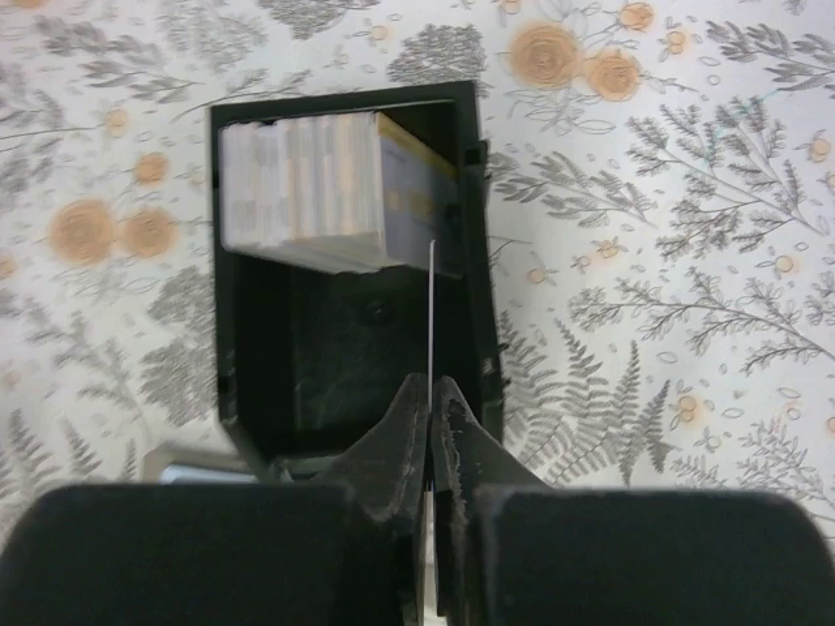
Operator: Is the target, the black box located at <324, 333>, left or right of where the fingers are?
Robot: Left
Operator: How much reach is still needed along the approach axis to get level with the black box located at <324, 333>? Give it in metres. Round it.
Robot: 0.11 m
